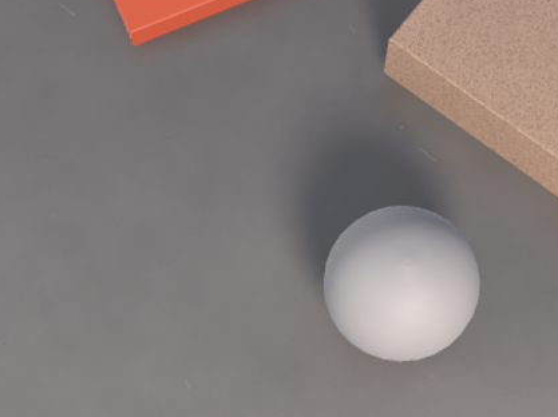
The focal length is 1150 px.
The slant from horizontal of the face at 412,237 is 22°.
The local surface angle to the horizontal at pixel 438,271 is 23°.
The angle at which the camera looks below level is 72°.
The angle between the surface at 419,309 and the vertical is 55°.
